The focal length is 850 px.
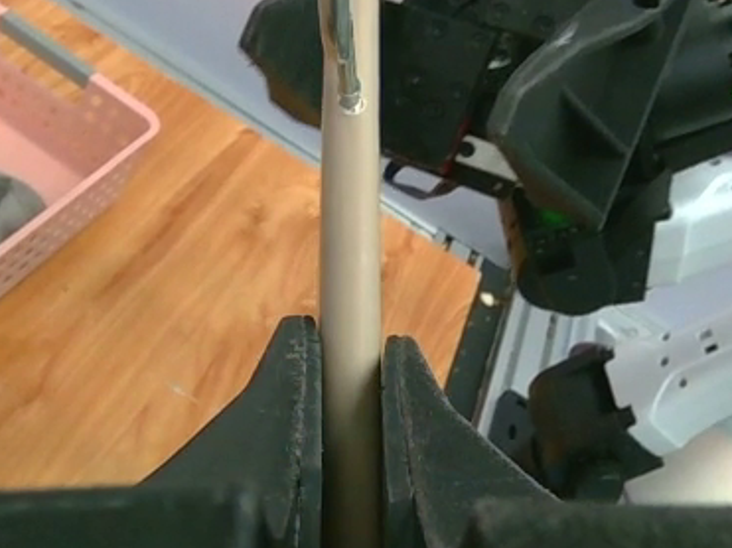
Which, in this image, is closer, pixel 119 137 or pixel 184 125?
pixel 119 137

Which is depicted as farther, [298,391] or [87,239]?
[87,239]

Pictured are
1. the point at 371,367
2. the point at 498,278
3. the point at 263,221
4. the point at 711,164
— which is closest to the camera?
the point at 371,367

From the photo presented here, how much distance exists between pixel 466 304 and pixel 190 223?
0.260 metres

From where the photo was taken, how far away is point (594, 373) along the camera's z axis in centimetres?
56.4

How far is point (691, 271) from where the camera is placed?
0.407 metres

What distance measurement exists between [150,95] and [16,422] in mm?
347

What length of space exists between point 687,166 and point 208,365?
363 millimetres

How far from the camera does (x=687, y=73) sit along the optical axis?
321 millimetres

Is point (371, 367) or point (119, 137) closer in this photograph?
point (371, 367)

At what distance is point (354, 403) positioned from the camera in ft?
0.400

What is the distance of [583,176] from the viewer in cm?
23.7

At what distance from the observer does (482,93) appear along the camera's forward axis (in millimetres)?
278

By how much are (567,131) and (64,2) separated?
0.734 metres

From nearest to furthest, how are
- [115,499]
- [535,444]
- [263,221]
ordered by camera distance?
[115,499], [535,444], [263,221]

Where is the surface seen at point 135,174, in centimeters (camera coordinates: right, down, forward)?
(-18.6, -8.0, 68.4)

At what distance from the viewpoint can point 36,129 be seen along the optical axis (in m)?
0.645

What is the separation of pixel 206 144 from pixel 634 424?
42.9 cm

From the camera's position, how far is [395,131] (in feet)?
0.905

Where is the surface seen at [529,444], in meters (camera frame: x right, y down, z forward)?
(0.119, 0.124, 0.625)

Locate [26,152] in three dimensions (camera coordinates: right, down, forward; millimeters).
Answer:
(-258, -92, 642)

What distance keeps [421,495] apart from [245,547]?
0.040 meters

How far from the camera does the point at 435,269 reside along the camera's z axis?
78.7 centimetres
